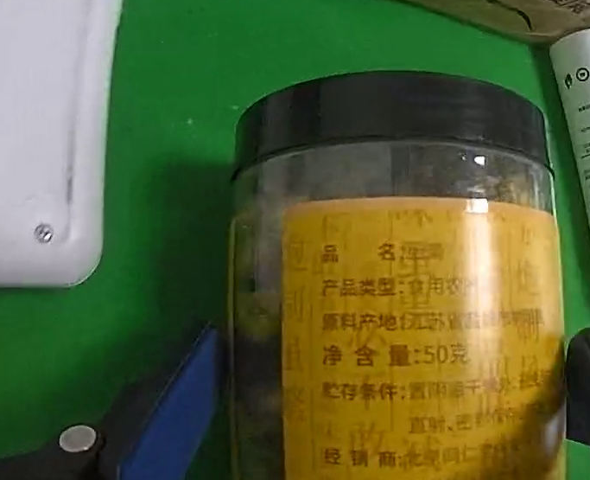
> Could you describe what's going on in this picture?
A clear jar with a black lid and a yellow label printed in Chinese stands on a bright green surface, with dark gripper parts at the lower left and right edge. A white object with a rounded corner is on the left, and part of a white cylindrical item and something brown show at the upper right.
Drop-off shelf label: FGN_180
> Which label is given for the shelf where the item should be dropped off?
The drop-off shelf label is FGN_180.
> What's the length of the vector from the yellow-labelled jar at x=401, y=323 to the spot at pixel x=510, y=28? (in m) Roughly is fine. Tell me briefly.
From the yellow-labelled jar at x=401, y=323 to the spot at pixel x=510, y=28 it is 0.21 m.
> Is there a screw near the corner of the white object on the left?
Yes, there is.
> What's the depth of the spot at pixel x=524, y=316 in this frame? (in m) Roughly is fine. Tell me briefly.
The distance from the camera to the spot at pixel x=524, y=316 is 0.10 m.
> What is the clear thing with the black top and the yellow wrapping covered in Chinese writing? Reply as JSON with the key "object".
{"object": "jar"}
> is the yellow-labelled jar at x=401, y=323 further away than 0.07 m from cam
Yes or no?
Yes
